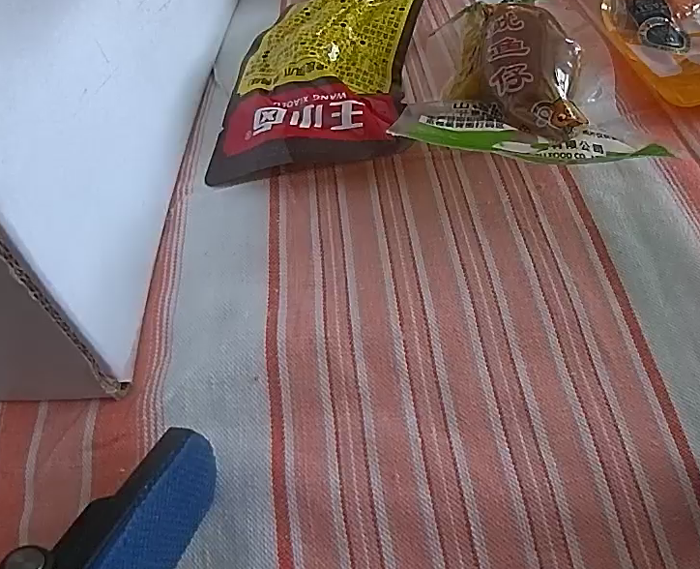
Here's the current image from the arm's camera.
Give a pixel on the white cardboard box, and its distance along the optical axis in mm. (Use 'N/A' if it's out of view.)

<70, 42>, 137 mm

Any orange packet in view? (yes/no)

Yes

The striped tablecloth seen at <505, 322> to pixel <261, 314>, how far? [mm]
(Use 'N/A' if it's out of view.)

approx 69 mm

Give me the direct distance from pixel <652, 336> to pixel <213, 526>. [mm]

approx 125 mm

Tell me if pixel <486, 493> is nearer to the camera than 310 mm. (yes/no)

Yes

